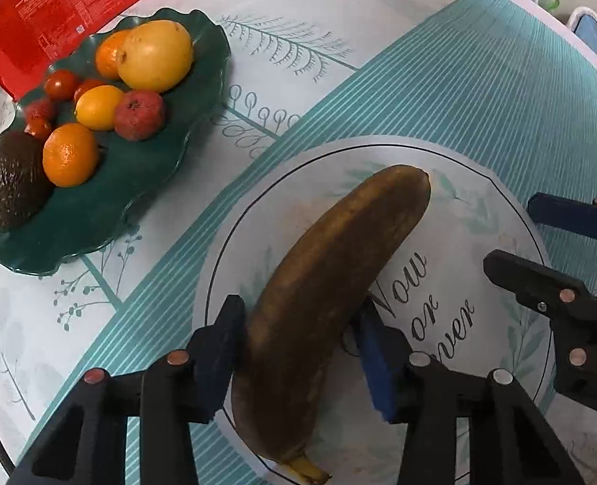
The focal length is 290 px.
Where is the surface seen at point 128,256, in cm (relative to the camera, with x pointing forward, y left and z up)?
(13.9, 9.2, -0.9)

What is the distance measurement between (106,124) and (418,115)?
0.647 feet

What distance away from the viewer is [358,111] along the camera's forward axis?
0.526ft

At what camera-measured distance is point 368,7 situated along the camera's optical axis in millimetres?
200

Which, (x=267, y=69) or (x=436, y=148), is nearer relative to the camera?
(x=436, y=148)

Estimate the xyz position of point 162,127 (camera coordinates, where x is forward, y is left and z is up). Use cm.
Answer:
(15.1, 8.2, 6.8)

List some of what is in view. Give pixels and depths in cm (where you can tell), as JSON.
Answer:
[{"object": "avocado", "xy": [12, 184]}, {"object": "tablecloth", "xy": [508, 99], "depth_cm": 16.5}, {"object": "large yellow fruit", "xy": [156, 56], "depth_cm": 13.2}]

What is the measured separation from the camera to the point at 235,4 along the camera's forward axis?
20.9cm

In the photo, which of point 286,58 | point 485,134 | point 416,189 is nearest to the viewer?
point 416,189

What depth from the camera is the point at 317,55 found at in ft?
0.583

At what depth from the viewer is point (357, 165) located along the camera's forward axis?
0.149 meters

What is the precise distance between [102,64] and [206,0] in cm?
14.8

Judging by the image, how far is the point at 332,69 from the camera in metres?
0.172

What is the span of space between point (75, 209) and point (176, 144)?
0.081 m

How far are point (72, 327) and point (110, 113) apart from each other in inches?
5.16

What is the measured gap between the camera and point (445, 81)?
16.9 cm

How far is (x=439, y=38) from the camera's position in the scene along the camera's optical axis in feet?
0.609
